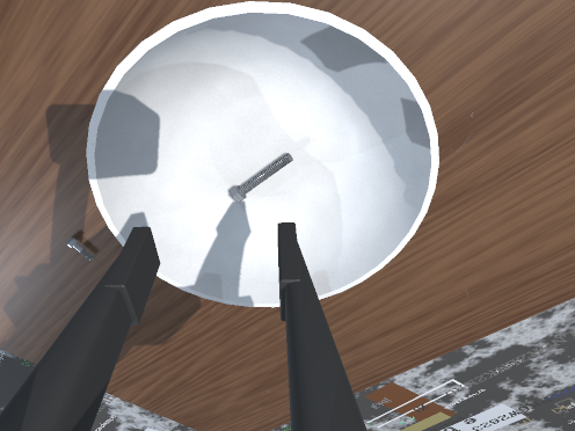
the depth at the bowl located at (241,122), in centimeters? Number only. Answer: 17.6
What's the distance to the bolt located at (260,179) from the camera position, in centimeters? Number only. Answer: 18.8
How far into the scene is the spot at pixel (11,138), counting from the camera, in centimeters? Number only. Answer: 17.9
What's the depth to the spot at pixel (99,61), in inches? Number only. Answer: 6.3
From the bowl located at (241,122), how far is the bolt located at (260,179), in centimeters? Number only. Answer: 3.0
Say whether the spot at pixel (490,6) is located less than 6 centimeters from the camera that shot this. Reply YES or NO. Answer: NO.
